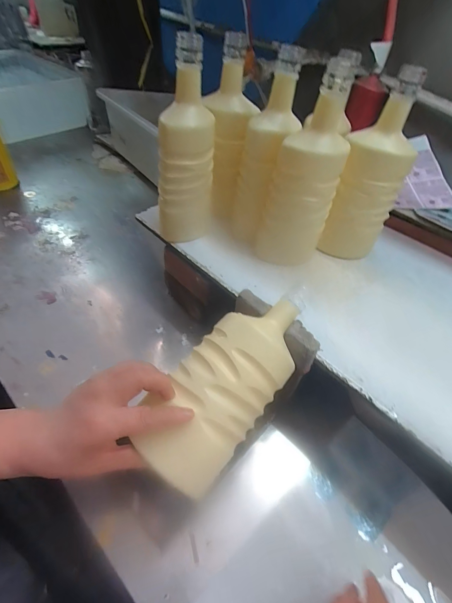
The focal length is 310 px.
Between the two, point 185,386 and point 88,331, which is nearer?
point 185,386

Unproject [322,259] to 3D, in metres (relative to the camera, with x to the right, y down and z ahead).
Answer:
(0.163, -0.071, 0.520)

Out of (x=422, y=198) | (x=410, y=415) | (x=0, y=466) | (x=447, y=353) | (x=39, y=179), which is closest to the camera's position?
(x=0, y=466)

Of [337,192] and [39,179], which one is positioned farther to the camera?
[39,179]

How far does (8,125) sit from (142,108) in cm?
50.1

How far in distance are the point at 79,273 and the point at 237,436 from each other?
458 mm

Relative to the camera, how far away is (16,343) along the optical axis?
19.19 inches

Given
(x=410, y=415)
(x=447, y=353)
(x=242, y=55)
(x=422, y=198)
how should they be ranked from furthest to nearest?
(x=422, y=198)
(x=242, y=55)
(x=447, y=353)
(x=410, y=415)

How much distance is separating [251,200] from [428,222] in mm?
381

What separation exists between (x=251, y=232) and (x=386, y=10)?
0.614 meters

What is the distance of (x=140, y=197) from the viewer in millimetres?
778

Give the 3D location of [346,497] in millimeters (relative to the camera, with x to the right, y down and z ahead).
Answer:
(149, 242, 381)

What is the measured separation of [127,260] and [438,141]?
0.744m

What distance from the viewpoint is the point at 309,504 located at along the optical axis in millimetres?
378

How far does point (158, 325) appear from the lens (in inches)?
21.49

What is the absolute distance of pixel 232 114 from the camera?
0.463 m

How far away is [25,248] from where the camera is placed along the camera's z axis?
0.629 m

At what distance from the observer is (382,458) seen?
0.389 meters

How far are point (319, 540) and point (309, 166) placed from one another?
446 mm

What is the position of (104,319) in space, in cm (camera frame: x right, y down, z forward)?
(-21.2, 3.2, 53.6)

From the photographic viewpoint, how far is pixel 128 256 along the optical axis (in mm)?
657

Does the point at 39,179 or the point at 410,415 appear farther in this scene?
the point at 39,179

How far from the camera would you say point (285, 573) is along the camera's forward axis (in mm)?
335
